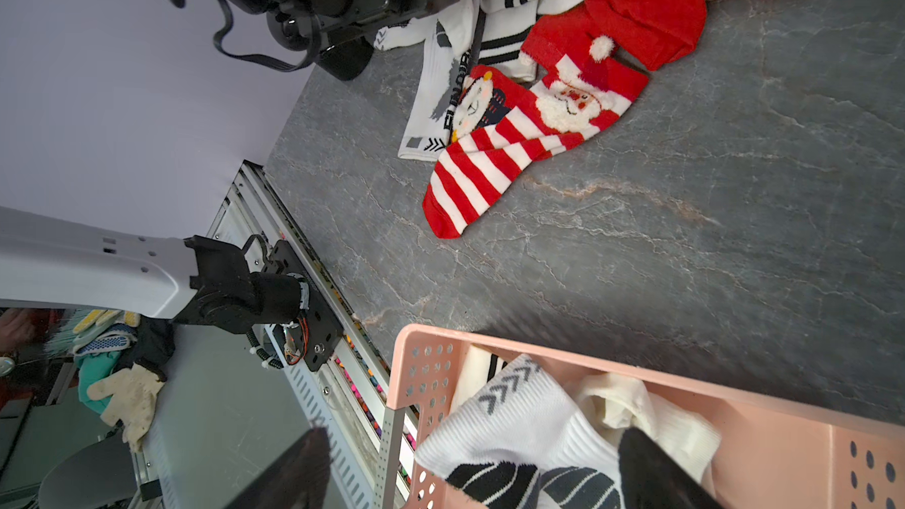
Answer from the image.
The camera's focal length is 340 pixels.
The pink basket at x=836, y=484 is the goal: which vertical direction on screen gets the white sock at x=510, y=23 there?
down
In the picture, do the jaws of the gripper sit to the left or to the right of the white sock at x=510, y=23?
left
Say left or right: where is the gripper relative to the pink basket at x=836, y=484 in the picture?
left
